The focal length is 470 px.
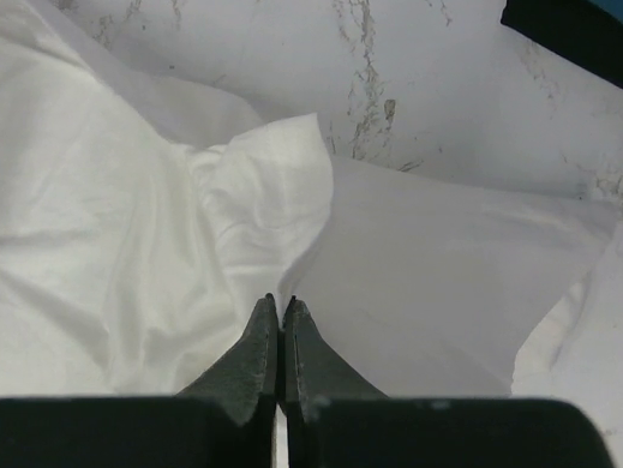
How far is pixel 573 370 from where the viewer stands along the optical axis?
29.2cm

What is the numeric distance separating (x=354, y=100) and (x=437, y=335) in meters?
0.16

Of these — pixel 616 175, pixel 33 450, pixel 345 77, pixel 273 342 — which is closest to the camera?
pixel 33 450

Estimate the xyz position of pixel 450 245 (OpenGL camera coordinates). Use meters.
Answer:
(0.086, -0.007, -0.294)

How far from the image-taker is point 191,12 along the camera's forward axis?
33.9 cm

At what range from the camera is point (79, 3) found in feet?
1.19

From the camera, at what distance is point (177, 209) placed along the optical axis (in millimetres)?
353

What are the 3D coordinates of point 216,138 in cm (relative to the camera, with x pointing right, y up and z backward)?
(-6.8, 6.8, -33.5)

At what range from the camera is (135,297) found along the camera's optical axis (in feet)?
1.21

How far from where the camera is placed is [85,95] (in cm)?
36.8

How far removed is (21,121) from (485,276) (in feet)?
1.26

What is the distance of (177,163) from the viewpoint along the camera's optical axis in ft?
1.14

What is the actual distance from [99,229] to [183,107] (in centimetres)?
12.3

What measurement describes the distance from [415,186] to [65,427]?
287mm

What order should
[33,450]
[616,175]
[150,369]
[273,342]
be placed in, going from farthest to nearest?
1. [150,369]
2. [616,175]
3. [273,342]
4. [33,450]

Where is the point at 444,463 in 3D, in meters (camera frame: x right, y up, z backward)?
(0.009, -0.016, -0.032)

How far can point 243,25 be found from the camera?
0.33m

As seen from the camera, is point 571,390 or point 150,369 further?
point 150,369

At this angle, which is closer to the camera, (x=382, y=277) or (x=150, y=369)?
(x=382, y=277)

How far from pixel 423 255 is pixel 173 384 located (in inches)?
8.64

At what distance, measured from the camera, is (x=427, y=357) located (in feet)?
0.95

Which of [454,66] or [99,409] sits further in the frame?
[454,66]

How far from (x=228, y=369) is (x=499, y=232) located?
0.24 meters
